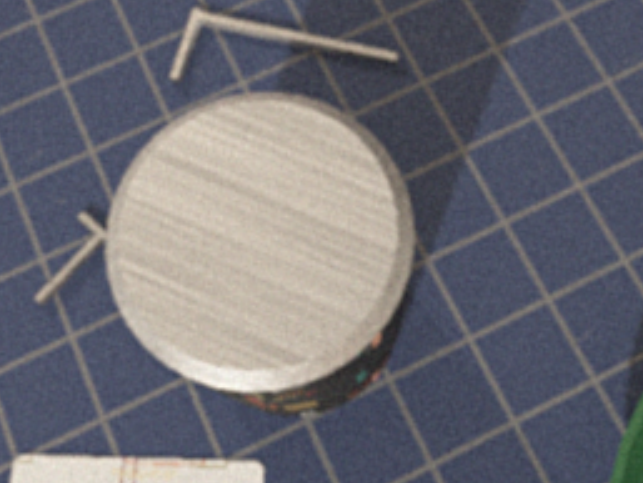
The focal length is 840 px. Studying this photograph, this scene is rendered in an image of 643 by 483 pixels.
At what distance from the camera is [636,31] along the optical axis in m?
0.324

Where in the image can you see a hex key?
(78,259)

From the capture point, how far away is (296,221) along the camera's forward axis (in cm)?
19.8

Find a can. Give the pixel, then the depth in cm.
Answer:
[263, 251], 19.7 cm

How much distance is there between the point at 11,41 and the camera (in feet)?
1.115

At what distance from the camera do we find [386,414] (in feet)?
0.963
